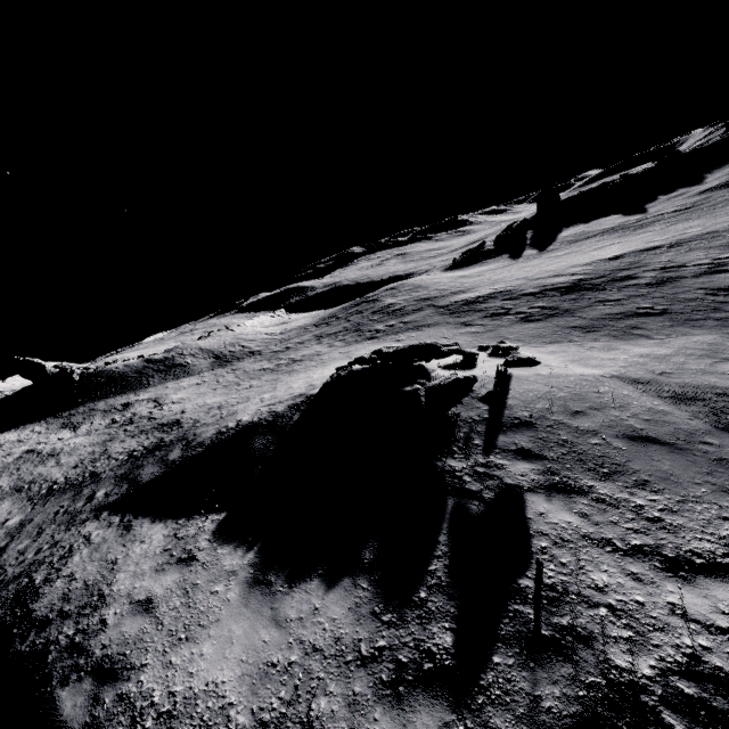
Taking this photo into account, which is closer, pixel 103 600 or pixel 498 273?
pixel 103 600

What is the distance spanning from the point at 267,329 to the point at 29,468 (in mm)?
27037

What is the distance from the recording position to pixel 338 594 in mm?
5957

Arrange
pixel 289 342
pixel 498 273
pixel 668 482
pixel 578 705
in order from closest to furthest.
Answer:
1. pixel 578 705
2. pixel 668 482
3. pixel 498 273
4. pixel 289 342

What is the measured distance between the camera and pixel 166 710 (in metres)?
5.08

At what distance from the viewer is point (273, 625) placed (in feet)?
19.0

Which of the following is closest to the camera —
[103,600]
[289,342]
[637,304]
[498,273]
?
[103,600]

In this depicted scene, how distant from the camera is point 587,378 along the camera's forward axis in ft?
32.9

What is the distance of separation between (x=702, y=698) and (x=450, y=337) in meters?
14.1

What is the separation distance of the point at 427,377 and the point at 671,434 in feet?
20.3

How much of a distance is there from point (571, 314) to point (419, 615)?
1382 centimetres

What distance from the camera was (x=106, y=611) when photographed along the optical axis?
23.3 ft

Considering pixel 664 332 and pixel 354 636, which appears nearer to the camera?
pixel 354 636

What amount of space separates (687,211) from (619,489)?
32883 mm

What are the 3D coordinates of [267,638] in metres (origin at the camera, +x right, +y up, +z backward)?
(-1.51, -4.24, -5.64)

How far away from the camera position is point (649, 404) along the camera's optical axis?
865 cm

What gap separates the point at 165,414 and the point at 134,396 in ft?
29.3

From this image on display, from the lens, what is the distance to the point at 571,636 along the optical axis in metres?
4.44

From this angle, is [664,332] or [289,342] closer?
[664,332]

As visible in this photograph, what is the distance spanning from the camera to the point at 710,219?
23.4 meters

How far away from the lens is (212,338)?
4309cm

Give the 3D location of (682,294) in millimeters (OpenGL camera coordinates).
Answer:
(11880, 2614, -13602)

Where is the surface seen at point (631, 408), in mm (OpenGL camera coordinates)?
(6343, -1041, -8656)
